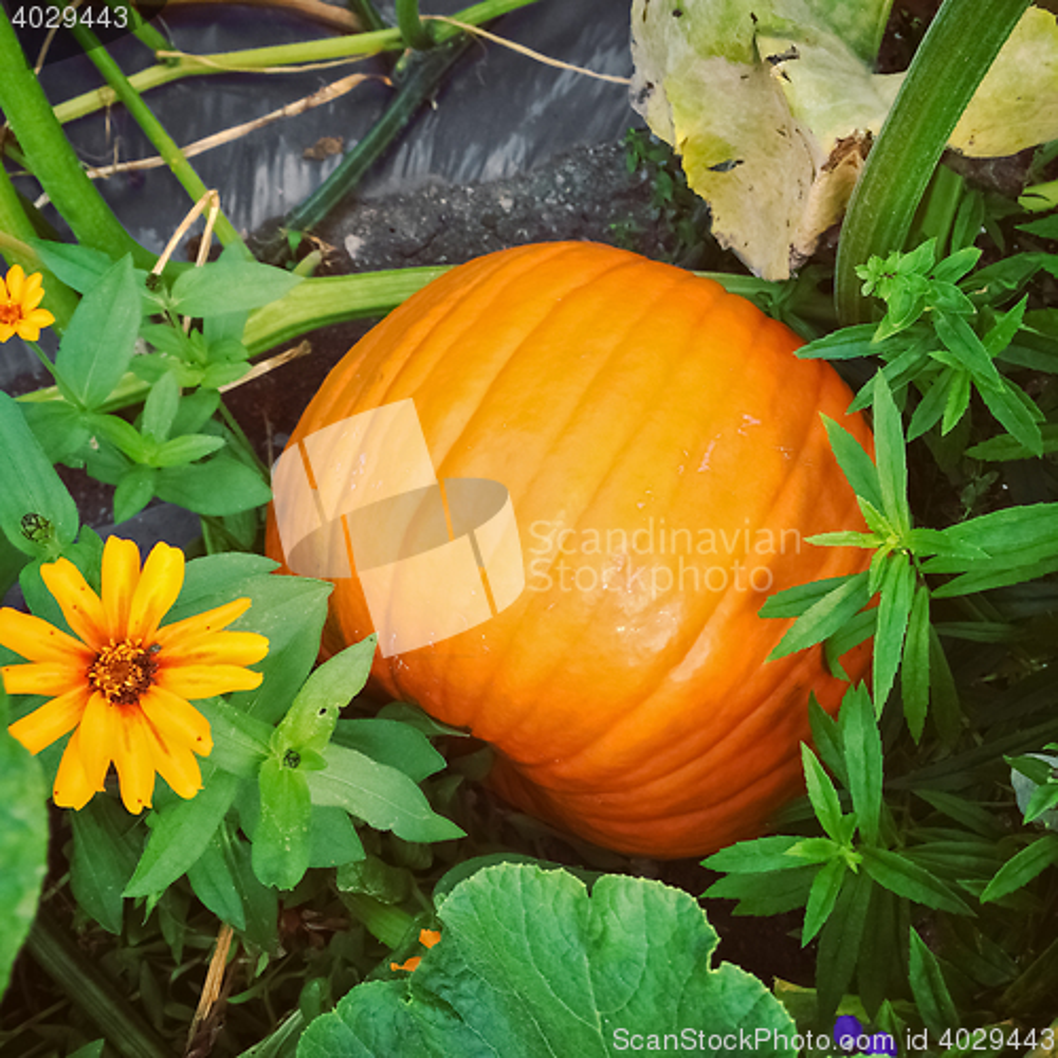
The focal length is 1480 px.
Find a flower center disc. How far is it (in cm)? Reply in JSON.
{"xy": [123, 673], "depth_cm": 35.2}
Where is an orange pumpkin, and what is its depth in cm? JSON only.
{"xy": [618, 536], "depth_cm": 44.4}
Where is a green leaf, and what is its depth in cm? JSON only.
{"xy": [891, 625], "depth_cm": 39.4}
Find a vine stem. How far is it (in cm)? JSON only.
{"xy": [153, 130], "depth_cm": 59.4}
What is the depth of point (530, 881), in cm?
38.9
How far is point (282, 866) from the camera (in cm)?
38.3
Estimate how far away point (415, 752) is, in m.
0.427
